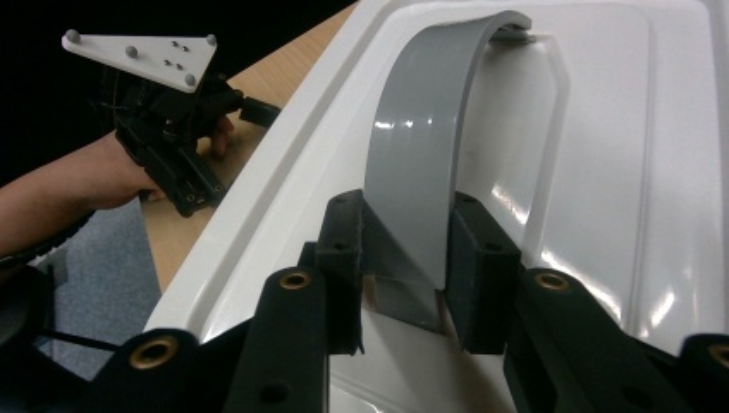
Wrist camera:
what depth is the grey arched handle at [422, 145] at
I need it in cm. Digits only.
9.1

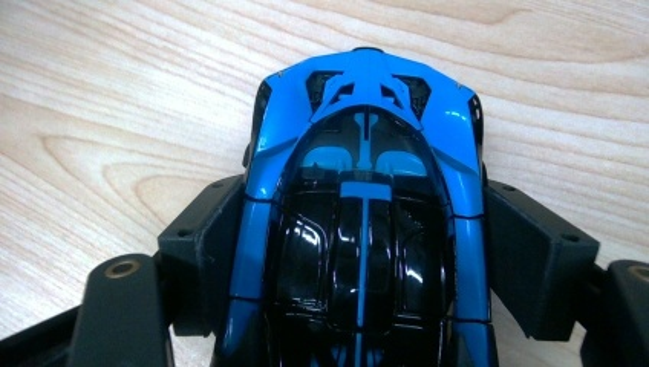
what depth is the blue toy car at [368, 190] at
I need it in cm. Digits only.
7.6

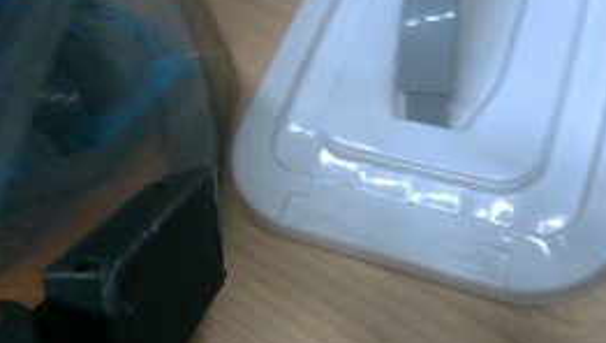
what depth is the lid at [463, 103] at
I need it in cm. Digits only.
20.9

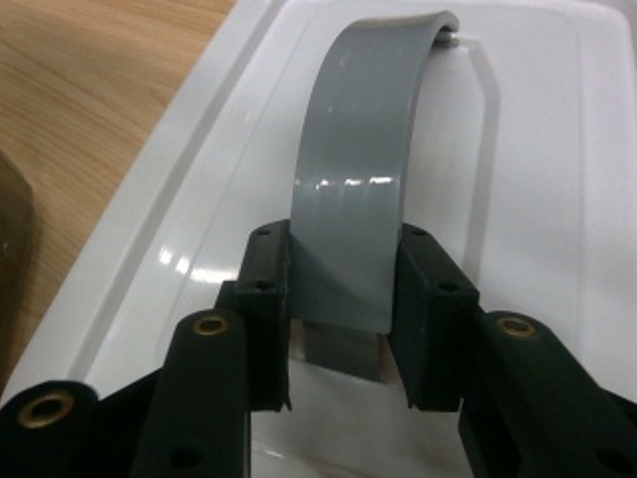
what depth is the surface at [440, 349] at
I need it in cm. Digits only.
7.4

